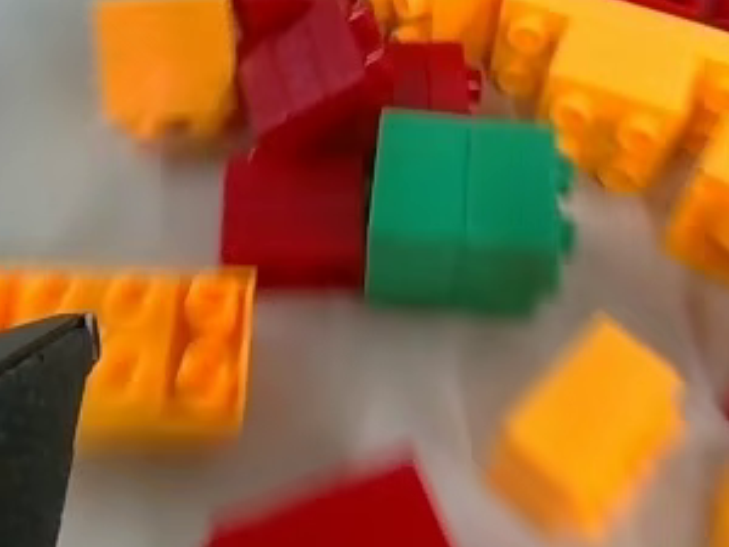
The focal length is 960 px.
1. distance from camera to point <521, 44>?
21.6cm
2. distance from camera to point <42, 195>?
20.9cm
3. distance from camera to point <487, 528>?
17.5cm
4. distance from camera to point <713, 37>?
20.7cm
